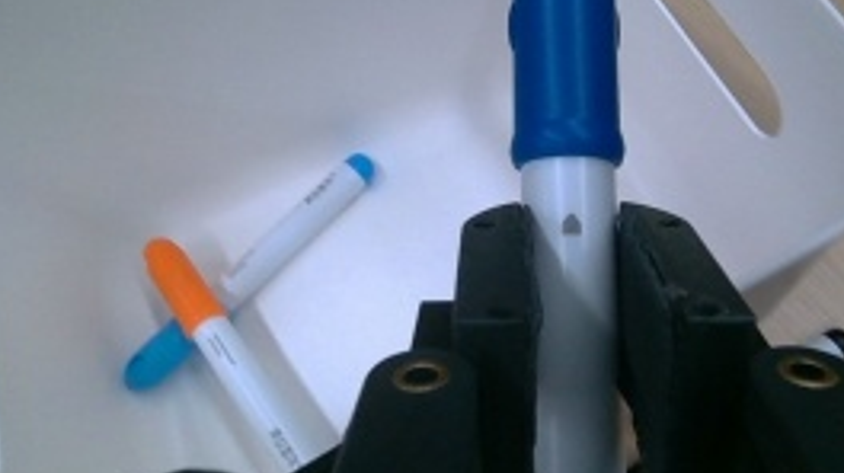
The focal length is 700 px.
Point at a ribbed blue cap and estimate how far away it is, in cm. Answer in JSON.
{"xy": [564, 68], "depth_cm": 10.8}
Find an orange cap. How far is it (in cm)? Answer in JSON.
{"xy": [183, 282], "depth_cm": 27.7}
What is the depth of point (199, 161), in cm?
29.7
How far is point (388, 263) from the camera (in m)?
0.307
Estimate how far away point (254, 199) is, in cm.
31.9
